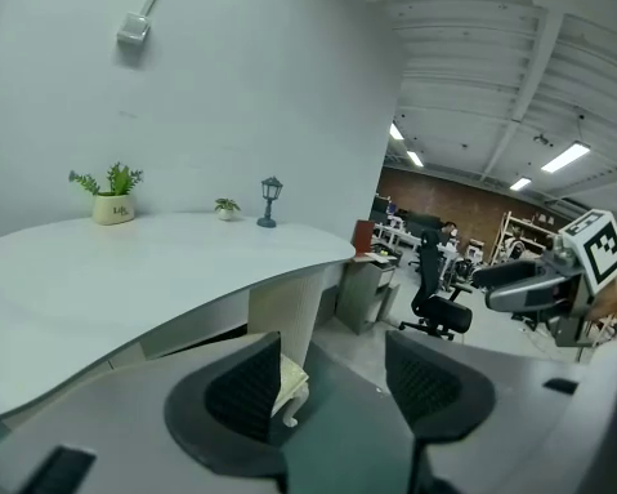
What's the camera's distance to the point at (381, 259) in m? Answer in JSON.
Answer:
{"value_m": 1.70}
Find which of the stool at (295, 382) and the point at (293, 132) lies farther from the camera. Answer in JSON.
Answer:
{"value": "point at (293, 132)"}
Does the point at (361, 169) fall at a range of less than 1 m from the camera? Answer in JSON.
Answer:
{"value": false}
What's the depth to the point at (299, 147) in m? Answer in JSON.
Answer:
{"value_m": 0.98}
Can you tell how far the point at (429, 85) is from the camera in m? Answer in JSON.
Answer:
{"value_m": 1.71}
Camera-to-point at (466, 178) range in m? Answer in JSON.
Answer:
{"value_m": 3.96}
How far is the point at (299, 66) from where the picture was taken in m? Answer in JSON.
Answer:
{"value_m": 0.75}
